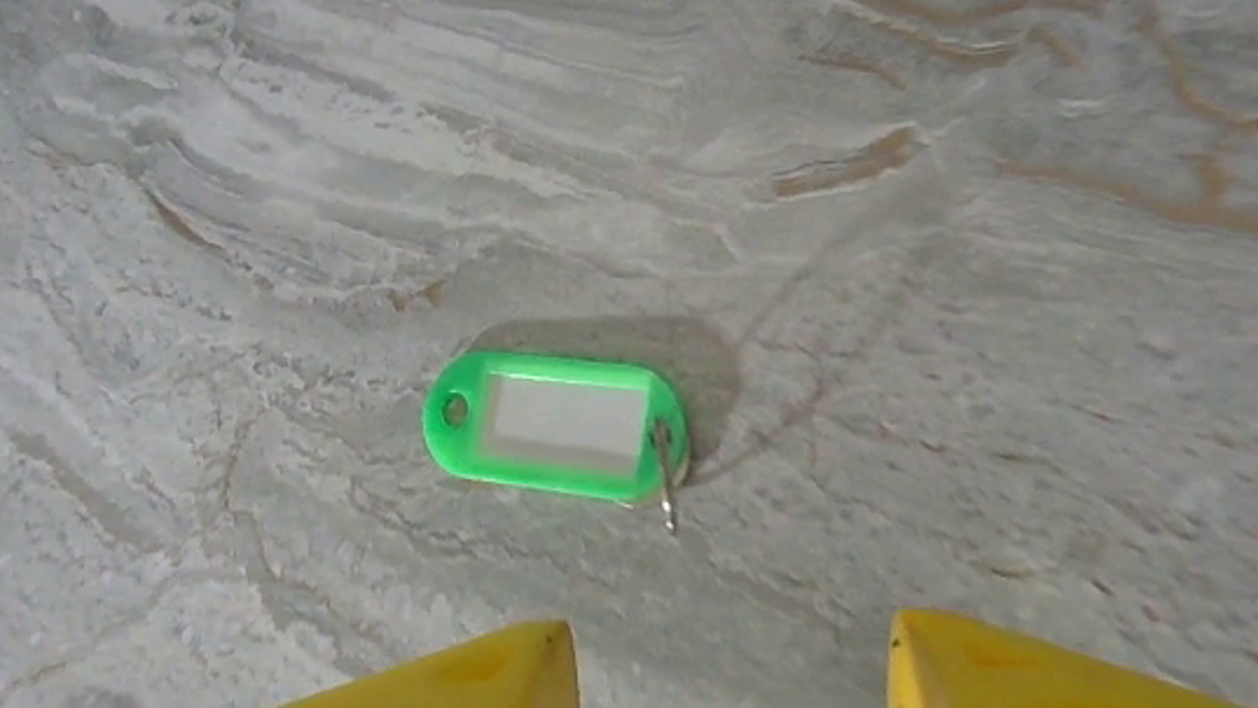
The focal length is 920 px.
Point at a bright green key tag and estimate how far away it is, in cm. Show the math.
Location: (541, 421)
Edges: (543, 490), (576, 361)
Apparent span = sqrt((576 - 543)^2 + (490 - 361)^2) = 133 px
Physical span ≈ 2.2 cm
Depth = focal length * physical span / apparent span = 920 * 2.2 / 133 = 15.2 cm
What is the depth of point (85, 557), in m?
0.181
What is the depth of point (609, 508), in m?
0.150
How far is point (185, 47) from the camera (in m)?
0.190
